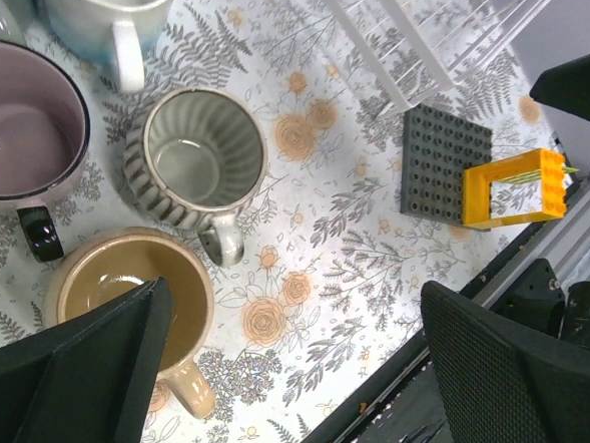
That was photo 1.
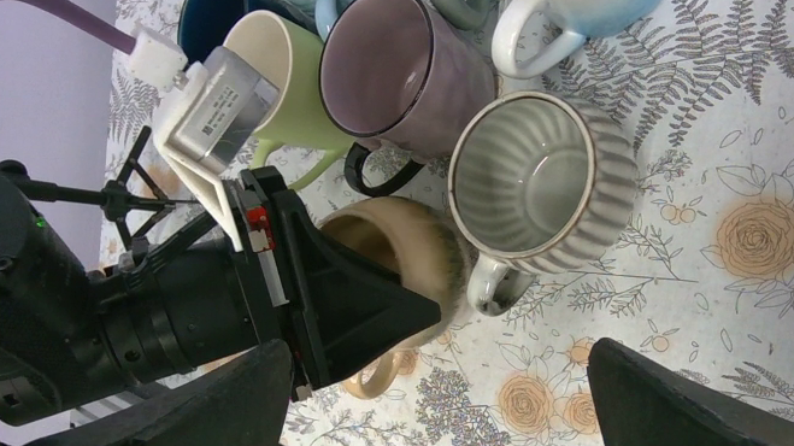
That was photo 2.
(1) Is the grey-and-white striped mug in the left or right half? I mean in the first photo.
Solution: left
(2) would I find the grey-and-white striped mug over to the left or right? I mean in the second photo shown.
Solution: right
